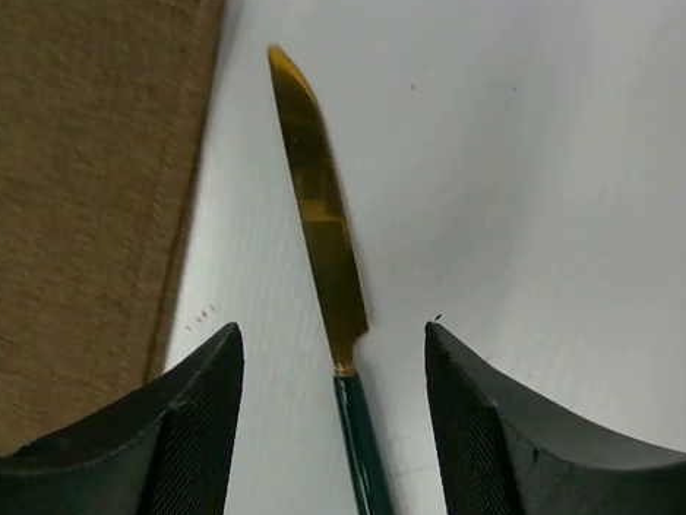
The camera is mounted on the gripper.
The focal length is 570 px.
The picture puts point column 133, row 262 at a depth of 8.2 in.
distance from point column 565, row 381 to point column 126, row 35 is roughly 7.8 in
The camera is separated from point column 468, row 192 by 7.9 in.
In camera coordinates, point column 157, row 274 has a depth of 8.2 in.
